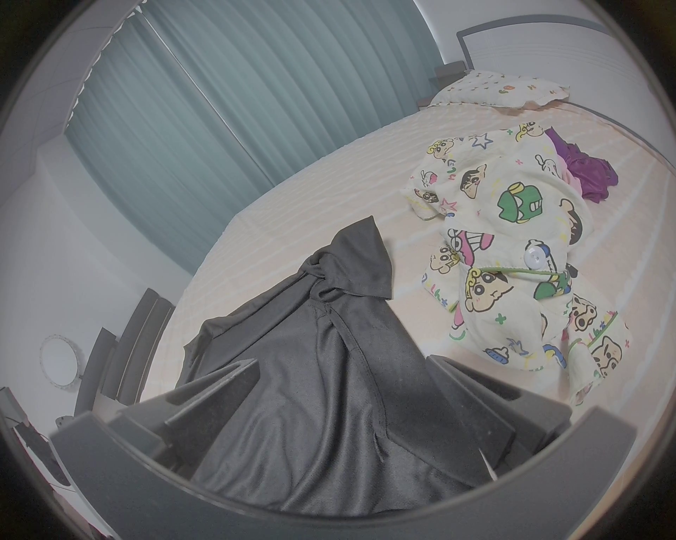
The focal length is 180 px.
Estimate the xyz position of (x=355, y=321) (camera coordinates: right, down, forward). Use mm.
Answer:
(21, 58, 201)

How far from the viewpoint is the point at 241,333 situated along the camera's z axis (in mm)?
301

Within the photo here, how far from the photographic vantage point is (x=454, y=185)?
7.57 inches

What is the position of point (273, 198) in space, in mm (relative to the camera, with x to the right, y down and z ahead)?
(-339, -385, 903)

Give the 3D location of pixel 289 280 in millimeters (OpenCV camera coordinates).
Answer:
(-85, 18, 317)

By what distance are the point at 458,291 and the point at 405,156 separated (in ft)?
1.549

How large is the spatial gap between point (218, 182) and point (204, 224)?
0.504 meters

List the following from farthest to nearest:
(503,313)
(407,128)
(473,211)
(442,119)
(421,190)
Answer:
(407,128) → (442,119) → (421,190) → (473,211) → (503,313)

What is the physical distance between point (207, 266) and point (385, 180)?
844 mm

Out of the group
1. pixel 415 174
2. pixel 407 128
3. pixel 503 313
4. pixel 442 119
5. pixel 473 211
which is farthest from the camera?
pixel 407 128

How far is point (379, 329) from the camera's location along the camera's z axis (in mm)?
184

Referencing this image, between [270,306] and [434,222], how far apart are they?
30.5cm

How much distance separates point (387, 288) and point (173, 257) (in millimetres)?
2581

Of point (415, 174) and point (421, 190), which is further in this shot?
point (415, 174)

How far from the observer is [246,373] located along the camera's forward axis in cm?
7.3

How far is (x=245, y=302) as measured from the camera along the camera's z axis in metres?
0.367

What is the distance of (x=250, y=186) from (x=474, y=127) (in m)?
1.555

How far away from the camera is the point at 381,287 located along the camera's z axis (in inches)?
8.36

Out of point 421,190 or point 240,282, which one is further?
point 240,282

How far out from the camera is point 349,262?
22.6cm

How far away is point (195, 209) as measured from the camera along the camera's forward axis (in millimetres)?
1433

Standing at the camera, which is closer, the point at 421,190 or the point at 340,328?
the point at 340,328

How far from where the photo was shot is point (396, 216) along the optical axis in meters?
0.306
